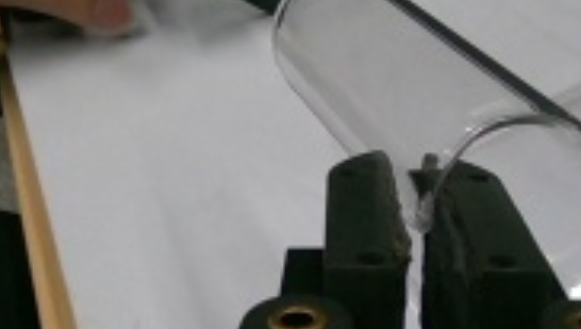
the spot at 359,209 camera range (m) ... 0.09
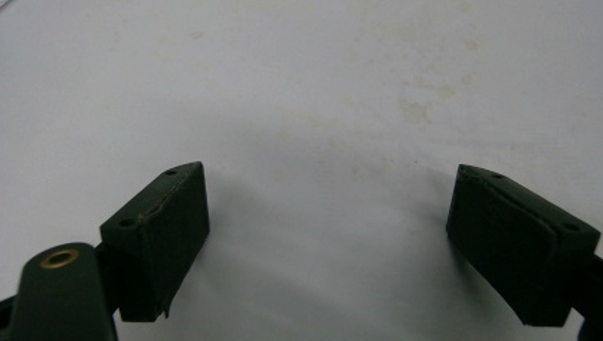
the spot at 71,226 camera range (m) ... 0.11
